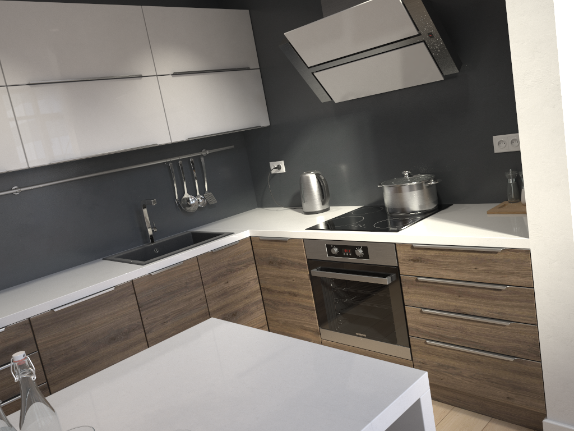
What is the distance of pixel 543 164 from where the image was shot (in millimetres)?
1760

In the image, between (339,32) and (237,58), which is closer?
(339,32)

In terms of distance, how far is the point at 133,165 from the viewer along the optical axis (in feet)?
10.2

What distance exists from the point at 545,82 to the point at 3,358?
2.38 meters

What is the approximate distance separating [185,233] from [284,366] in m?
2.20

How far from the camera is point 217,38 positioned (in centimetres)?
323

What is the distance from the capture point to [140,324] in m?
2.56

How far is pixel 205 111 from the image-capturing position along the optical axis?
317 cm

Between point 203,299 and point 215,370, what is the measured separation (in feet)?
5.21

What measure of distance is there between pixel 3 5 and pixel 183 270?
1.56m

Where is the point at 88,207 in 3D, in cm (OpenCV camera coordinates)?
(-119, -5, 297)

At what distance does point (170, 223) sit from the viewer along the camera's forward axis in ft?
11.0

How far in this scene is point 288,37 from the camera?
272cm

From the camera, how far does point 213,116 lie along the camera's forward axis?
3.21m

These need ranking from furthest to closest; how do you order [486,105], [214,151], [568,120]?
1. [214,151]
2. [486,105]
3. [568,120]

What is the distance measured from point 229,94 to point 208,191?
0.71 meters

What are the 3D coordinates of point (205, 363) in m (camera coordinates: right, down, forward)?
(-0.22, 0.39, 1.32)

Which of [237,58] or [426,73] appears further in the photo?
[237,58]

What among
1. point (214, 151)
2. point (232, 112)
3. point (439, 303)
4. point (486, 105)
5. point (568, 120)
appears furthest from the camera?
point (214, 151)

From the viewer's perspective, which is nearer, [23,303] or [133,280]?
[23,303]

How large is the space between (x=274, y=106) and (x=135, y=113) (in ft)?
3.35

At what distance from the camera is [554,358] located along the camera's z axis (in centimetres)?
191

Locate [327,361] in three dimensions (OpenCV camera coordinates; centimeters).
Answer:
(10, 35, 120)
